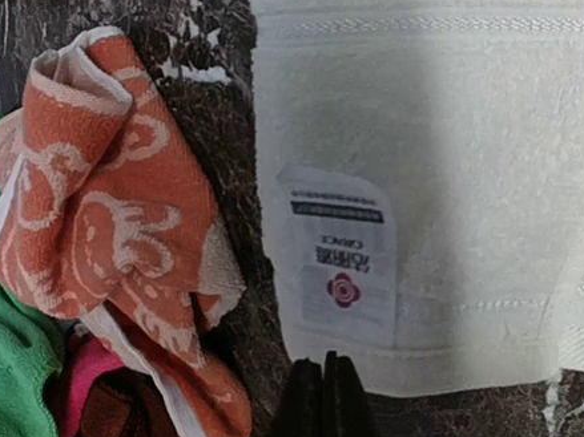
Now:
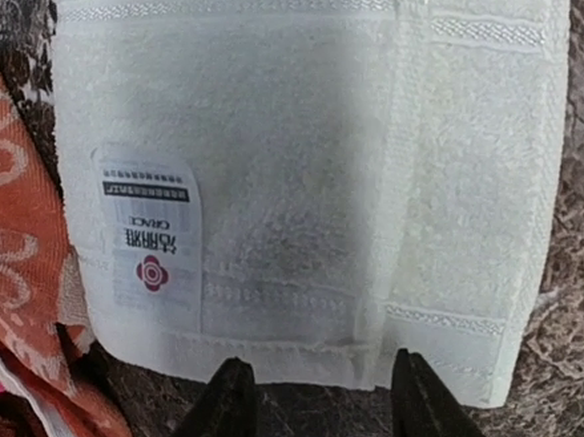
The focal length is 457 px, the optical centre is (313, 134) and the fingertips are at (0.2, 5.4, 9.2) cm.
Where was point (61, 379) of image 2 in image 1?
[191, 351]
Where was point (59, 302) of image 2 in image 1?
[201, 271]
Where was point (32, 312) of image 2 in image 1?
[173, 282]
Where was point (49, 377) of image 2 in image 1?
[179, 350]
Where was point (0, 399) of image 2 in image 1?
[117, 374]
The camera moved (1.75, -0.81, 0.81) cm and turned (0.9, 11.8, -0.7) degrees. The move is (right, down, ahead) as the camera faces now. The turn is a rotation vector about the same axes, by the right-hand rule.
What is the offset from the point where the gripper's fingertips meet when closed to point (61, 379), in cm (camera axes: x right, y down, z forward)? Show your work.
Match in image 1: (191, 351)
Lens distortion: too large to triangulate
Depth by eye ~ 15.2 cm
Right of the camera ~ -10.5 cm
Down from the camera ~ 10.2 cm
Offset = (right, down, depth) - fingertips = (-10.5, 10.2, 15.2) - (0.2, 5.4, 9.2) = (-10.7, 4.8, 6.0) cm
Between the fingers? no
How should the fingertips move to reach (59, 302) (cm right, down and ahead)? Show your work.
Match in image 1: (201, 271)
Lens distortion: too large to triangulate
Depth by eye ~ 13.7 cm
Right of the camera ~ -9.0 cm
Down from the camera ~ 5.9 cm
Offset = (right, down, depth) - fingertips = (-9.0, 5.9, 13.7) - (0.2, 5.4, 9.2) = (-9.2, 0.5, 4.5) cm
Between the fingers? no
